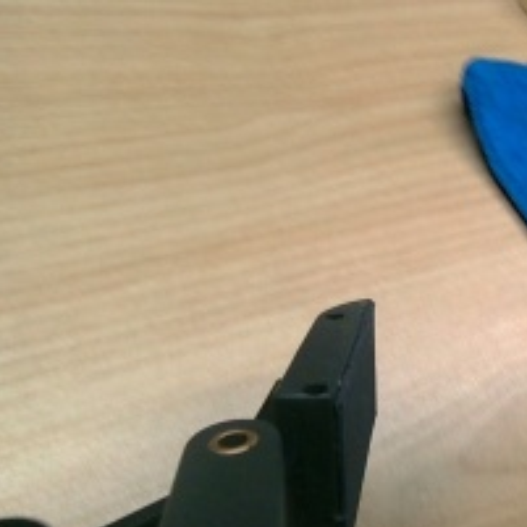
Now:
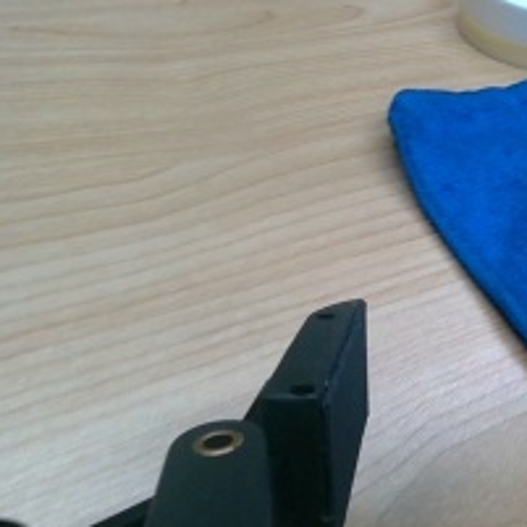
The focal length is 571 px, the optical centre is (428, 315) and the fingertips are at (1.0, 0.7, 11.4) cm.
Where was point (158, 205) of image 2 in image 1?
[242, 155]
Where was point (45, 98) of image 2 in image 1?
[132, 47]
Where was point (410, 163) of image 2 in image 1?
[481, 129]
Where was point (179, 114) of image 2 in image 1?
[258, 69]
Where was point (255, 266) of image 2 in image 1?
[337, 216]
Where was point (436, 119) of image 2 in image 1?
[504, 89]
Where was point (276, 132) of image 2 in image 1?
[350, 92]
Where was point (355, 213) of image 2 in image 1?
[429, 173]
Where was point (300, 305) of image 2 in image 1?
[382, 255]
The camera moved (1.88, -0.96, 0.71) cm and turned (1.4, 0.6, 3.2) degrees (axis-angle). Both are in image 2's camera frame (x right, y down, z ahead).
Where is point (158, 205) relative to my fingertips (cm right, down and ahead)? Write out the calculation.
Same point in image 1: (242, 155)
Lens distortion: small
Without the rotation = (242, 155) rotated by (-1.4, -0.6, -3.2) degrees = (228, 180)
Parallax in x = 228 − 158 = 70 px
Pixels from centre = 228 − 428 = -200 px
Depth = (focal length × move right − pixels from centre × move ahead) ÷ parallax = (571 × 1.88 − (-200) × 0.71) ÷ 70 = (1073.48 − (-142)) ÷ 70 = 1215.48 ÷ 70 = 17.4 cm
Right of the camera = (x − centre x) × depth ÷ focal length = (158 − 428) × 17.4 ÷ 571 = -8.2 cm
Down from the camera = (y − centre y) × depth ÷ focal length = (205 − 315) × 17.4 ÷ 571 = -3.4 cm
Offset = (right, down, depth) − fingertips = (-8.2, -3.4, 17.4) − (1.0, 0.7, 11.4) = (-9.2, -4.1, 6.0) cm
If I closed now, would that point be between the fingertips? no
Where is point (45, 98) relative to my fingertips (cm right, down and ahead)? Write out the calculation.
Same point in image 1: (132, 47)
Lens distortion: small
Without the rotation = (132, 47) rotated by (-1.4, -0.6, -3.2) degrees = (114, 79)
Parallax in x = 114 − 45 = 69 px
Pixels from centre = 114 − 428 = -314 px
Depth = (focal length × move right − pixels from centre × move ahead) ÷ parallax = (571 × 1.88 − (-314) × 0.71) ÷ 69 = (1073.48 − (-222.94)) ÷ 69 = 1296.42 ÷ 69 = 18.8 cm
Right of the camera ≈ -12.8 cm
Down from the camera ≈ -7.2 cm
Offset = (right, down, depth) − fingertips = (-12.8, -7.2, 18.8) − (1.0, 0.7, 11.4) = (-13.8, -7.9, 7.4) cm
If I closed now, would that point be between the fingertips? no
